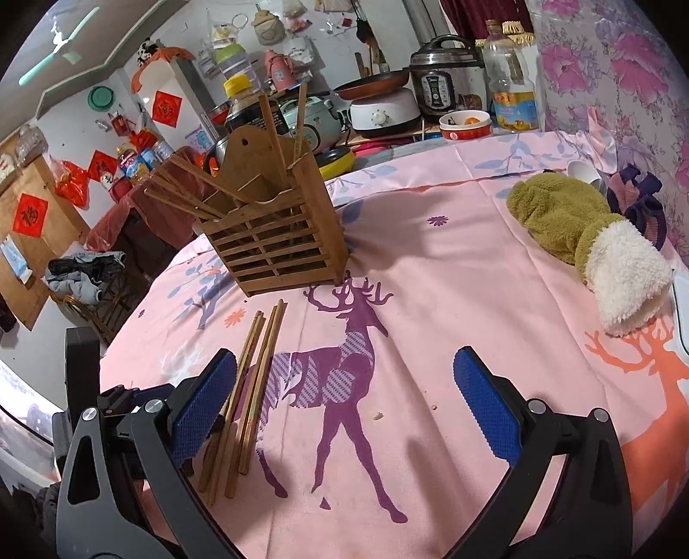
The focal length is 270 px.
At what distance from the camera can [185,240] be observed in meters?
1.669

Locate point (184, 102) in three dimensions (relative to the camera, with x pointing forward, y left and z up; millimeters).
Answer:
(1637, 1414, 1514)

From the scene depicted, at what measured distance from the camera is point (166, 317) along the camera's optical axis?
384 millimetres

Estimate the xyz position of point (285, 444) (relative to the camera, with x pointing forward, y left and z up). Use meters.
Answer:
(0.168, 0.045, -0.129)

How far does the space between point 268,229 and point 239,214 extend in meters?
0.036

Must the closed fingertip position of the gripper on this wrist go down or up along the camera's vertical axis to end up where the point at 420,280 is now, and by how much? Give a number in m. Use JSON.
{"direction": "up", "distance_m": 0.032}

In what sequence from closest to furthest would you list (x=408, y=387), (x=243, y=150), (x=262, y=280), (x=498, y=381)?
(x=498, y=381), (x=408, y=387), (x=243, y=150), (x=262, y=280)

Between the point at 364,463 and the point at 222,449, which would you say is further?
the point at 222,449

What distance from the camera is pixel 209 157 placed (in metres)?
0.892

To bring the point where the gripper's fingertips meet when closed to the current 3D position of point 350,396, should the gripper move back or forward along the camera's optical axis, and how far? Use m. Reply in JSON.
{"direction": "forward", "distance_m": 0.054}

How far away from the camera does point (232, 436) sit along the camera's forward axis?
7.25 inches

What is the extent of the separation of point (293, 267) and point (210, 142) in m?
2.329

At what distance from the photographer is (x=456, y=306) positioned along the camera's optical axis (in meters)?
0.207

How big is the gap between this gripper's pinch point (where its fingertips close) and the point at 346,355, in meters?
0.090

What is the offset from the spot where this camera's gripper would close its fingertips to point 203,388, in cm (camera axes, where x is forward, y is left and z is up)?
(-5.2, 5.1, -0.3)

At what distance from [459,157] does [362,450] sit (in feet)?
1.531

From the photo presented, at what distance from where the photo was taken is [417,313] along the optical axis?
21.9 cm

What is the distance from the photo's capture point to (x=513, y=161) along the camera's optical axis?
0.350 metres

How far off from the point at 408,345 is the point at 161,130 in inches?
110.98

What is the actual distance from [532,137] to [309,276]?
48.2cm

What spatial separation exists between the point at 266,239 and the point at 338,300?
10.1 centimetres

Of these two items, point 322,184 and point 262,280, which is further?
point 262,280

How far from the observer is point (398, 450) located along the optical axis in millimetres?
140

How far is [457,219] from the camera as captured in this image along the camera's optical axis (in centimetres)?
29.4

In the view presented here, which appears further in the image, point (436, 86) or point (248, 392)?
point (436, 86)

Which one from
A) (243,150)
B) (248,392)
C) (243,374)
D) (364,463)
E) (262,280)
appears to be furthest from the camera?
(262,280)

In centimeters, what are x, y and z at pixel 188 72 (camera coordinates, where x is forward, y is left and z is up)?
(156.1, 143.1, 185.8)
